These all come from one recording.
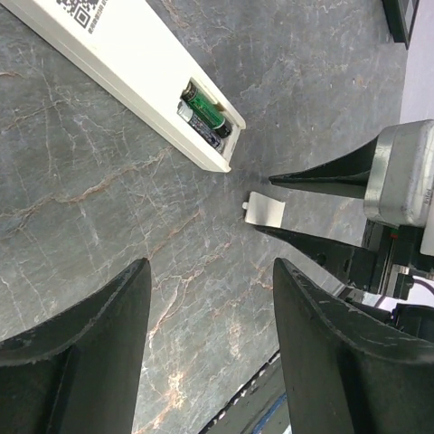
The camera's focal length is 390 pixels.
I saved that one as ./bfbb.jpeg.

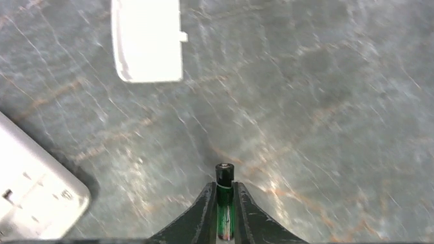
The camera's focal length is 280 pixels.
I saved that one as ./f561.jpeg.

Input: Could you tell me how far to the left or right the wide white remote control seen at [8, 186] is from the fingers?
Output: Something like 0.113 metres to the left.
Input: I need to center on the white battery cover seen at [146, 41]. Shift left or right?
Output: Left, I think.
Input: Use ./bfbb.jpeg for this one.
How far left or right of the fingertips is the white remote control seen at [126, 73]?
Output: Best guess: 0.034 metres to the left.
